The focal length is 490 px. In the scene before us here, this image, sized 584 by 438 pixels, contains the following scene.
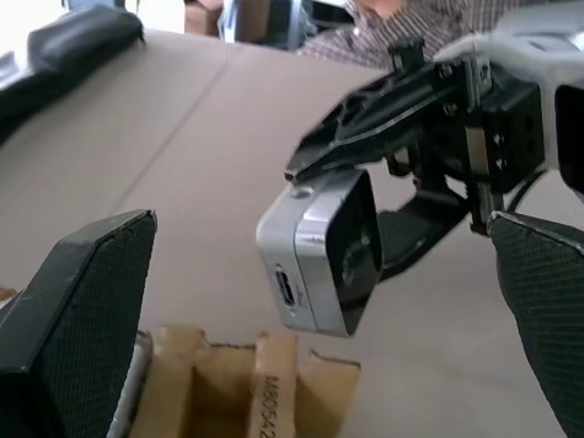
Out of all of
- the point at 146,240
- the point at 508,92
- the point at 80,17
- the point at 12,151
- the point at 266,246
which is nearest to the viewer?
the point at 146,240

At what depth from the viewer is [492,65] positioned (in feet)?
0.603

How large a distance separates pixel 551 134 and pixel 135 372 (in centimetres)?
18.0

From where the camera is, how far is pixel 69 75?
429 mm

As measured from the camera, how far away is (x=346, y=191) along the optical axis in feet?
0.470

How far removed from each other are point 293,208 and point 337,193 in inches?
0.54

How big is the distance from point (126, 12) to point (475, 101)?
519 millimetres

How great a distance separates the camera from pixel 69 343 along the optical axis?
0.209ft

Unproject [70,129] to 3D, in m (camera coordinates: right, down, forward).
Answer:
(-0.192, -0.078, 0.406)

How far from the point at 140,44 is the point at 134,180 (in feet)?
1.032

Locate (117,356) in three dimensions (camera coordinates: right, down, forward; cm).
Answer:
(-2.9, 2.3, 7.9)

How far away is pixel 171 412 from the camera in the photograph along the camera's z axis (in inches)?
7.22

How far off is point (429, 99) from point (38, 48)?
0.402m

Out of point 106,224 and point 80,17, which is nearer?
point 106,224

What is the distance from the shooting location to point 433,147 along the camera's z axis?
0.614 feet

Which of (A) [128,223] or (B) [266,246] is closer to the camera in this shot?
(A) [128,223]

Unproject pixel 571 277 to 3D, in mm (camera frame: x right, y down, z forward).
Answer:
(44, 9, 77)

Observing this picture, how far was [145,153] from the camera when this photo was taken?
0.395 m

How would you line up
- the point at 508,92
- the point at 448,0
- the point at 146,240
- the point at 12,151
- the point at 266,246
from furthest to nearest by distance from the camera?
the point at 448,0, the point at 12,151, the point at 508,92, the point at 266,246, the point at 146,240

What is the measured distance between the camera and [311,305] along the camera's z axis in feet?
0.472

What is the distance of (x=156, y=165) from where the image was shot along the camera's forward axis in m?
0.383

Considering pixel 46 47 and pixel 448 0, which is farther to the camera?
pixel 448 0

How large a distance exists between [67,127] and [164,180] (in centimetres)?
11.7
